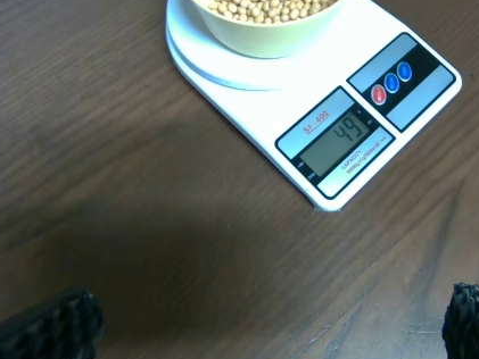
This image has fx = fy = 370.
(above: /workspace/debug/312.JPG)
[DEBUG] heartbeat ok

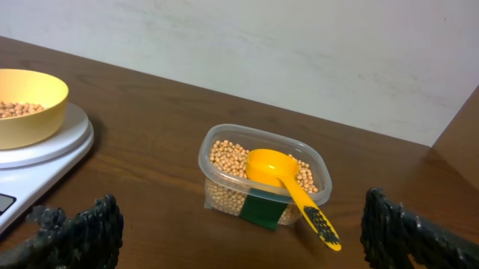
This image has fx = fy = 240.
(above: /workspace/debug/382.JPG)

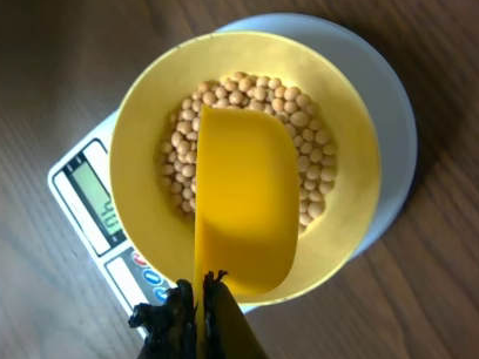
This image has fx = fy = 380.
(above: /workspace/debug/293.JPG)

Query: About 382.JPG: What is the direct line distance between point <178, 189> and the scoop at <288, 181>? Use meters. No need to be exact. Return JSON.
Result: {"result_m": 0.14}
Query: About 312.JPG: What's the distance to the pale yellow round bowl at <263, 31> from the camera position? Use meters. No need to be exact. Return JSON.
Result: {"result_m": 0.21}
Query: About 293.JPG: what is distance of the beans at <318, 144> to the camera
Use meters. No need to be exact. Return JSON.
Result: {"result_m": 0.20}
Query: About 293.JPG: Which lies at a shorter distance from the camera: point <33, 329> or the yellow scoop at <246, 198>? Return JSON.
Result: {"result": "yellow scoop at <246, 198>"}
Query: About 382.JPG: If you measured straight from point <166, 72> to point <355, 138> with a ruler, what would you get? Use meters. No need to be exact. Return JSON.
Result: {"result_m": 0.49}
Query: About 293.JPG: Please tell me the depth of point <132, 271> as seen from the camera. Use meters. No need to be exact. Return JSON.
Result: {"result_m": 0.25}
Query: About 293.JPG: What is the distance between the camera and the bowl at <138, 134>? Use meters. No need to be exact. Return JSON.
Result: {"result_m": 0.18}
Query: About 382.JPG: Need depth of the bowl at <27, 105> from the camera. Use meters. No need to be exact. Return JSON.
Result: {"result_m": 0.30}
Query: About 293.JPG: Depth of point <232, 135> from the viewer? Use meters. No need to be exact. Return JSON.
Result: {"result_m": 0.12}
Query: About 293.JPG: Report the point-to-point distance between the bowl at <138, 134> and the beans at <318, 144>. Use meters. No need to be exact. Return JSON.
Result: {"result_m": 0.09}
